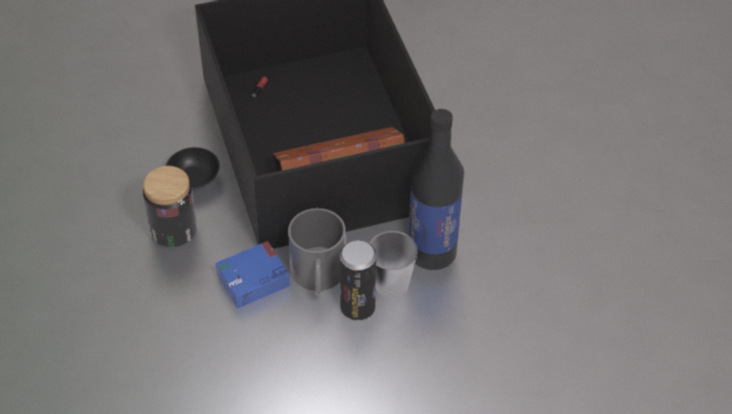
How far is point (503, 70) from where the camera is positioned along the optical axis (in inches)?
92.10

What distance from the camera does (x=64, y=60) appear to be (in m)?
2.35

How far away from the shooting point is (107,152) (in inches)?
86.97

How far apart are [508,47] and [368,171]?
0.50m

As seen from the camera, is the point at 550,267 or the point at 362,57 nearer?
the point at 550,267

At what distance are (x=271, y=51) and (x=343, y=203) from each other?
1.297 feet

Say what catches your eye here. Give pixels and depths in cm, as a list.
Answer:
- bottle (437, 197): 192.2 cm
- cup (394, 262): 203.6 cm

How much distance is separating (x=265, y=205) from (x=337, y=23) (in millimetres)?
456

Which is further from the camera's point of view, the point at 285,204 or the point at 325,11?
the point at 325,11

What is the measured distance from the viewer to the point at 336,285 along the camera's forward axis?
203.4 centimetres

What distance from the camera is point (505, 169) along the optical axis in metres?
2.19

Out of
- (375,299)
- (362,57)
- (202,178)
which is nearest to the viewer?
(375,299)

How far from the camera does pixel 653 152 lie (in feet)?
7.27

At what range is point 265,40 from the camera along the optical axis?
2.29 m

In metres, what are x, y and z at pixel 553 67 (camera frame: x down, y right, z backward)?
(-0.245, 0.330, -2.344)

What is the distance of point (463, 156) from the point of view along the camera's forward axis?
86.90 inches

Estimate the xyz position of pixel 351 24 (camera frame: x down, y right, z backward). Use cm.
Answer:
(-31.7, -2.5, -232.1)

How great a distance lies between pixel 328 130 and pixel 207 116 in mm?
208
